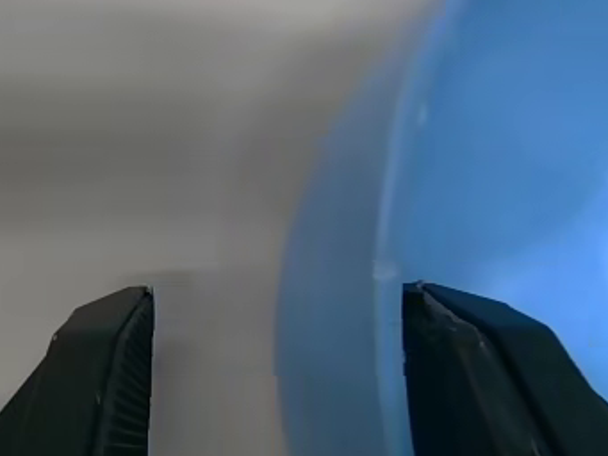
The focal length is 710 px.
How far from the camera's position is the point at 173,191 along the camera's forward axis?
4.97 inches

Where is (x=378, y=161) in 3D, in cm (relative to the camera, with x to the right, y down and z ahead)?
(0.9, -0.8, 8.5)

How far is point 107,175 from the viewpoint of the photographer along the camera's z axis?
0.119m

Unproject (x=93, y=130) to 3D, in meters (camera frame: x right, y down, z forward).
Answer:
(-0.037, -0.017, 0.120)

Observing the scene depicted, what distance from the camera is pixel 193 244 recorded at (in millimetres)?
125

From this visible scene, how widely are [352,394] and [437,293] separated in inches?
0.63

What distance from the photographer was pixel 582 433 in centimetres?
6.8

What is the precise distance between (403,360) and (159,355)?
4.5 cm

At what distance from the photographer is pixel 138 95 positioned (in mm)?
126

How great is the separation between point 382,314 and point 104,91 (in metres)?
0.069

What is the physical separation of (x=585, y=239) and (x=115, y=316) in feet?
0.367

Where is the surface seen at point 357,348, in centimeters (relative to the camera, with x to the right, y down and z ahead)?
(0.6, 1.4, 8.6)

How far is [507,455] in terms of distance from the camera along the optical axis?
67 millimetres

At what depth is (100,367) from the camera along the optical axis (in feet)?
0.235

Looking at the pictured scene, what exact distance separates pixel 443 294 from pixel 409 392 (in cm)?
1.2

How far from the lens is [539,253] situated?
0.151 metres

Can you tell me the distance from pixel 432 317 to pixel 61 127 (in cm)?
7.1

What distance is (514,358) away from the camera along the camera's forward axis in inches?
2.95
